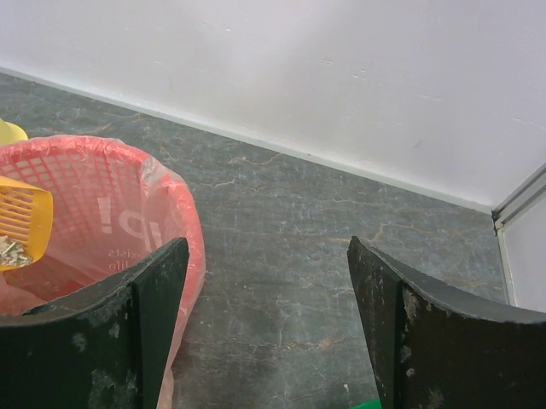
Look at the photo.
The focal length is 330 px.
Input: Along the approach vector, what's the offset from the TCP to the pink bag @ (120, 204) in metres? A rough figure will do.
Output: 0.14 metres.
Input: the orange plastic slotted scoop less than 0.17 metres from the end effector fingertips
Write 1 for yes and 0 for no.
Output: 0
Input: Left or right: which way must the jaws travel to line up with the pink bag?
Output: Left.
